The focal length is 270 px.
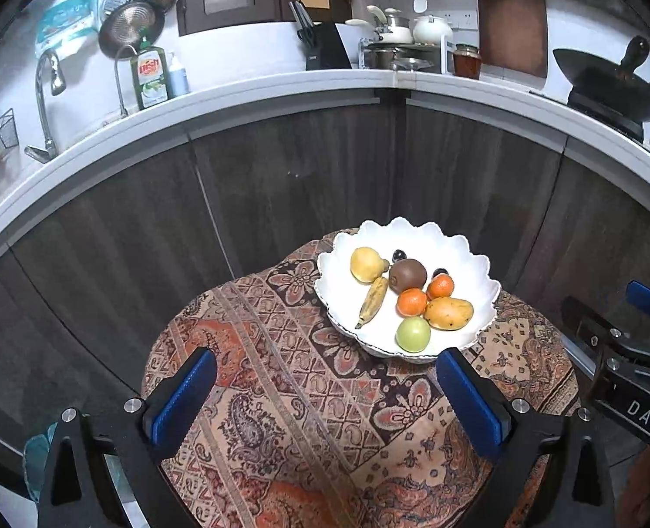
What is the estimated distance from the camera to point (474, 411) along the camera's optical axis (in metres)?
0.070

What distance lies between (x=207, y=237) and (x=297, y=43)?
2.859ft

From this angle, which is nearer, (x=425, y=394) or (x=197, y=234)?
(x=425, y=394)

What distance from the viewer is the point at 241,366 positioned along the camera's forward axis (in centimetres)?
35.1

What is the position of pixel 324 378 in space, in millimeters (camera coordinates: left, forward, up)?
(1, 334, -153)

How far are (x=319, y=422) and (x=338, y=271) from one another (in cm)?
23.9

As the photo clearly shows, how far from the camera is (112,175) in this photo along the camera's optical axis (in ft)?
0.986

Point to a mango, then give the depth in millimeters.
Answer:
[448,312], 349 millimeters

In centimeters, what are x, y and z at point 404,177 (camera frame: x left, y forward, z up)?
(-19.3, 61.4, 21.2)

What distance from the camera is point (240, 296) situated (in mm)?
456

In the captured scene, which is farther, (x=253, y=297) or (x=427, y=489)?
(x=253, y=297)

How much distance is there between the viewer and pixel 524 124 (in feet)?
0.983

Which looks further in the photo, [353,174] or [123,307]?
[353,174]

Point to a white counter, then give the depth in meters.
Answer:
[285,86], 0.370 meters

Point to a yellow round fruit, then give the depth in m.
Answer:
(365, 264), 0.428 m

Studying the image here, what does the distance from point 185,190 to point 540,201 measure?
603mm

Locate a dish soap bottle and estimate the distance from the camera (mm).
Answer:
[150, 79], 518 mm

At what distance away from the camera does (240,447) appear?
25.7 centimetres

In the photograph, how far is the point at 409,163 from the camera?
0.576 meters

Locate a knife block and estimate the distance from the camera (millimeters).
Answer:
(325,42), 731 millimeters

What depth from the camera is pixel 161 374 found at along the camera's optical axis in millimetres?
332

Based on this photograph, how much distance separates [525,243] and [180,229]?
0.631 meters

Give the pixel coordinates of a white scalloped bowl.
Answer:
(473,277)
